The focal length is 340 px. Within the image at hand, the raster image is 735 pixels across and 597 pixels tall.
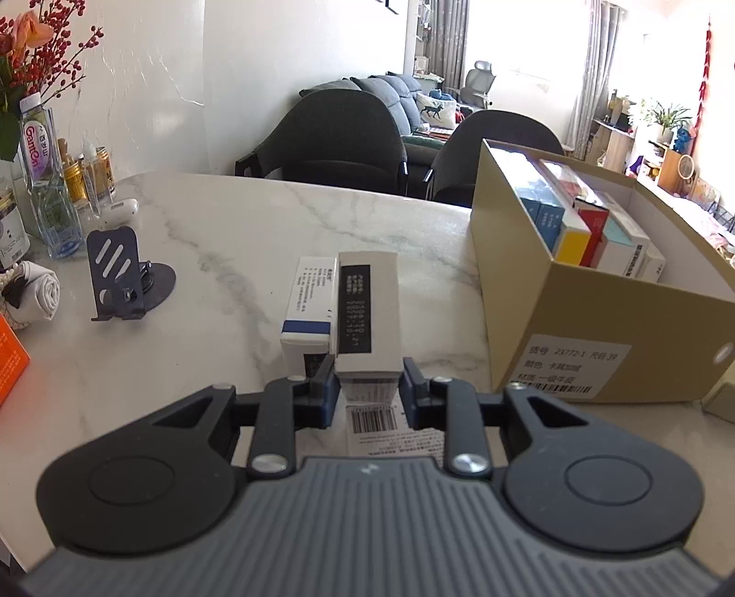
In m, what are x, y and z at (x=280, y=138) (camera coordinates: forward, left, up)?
(1.018, 0.290, 0.472)

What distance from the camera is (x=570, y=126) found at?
372.7 centimetres

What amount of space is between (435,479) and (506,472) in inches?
0.57

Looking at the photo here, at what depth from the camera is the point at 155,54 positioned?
1.636ft

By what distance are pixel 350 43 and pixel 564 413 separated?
209.1 centimetres

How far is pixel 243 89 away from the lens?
86.4 cm

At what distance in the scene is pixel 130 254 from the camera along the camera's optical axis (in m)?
0.241

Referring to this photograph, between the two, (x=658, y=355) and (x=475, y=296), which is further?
(x=475, y=296)

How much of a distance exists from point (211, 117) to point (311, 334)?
847 mm

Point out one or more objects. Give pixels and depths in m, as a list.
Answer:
- black label (365, 317): 0.123 m
- white blue-striped carton (307, 312): 0.199 m

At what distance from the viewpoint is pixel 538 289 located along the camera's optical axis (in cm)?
16.6

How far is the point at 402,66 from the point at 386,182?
294.5 centimetres

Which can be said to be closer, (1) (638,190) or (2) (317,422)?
(2) (317,422)

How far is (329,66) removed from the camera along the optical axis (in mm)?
1422

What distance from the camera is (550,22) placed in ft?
9.655

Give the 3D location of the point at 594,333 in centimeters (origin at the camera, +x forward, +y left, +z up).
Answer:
(17.0, -13.3, -2.9)

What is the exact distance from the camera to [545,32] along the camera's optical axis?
10.025 ft

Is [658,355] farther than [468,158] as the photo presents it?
No
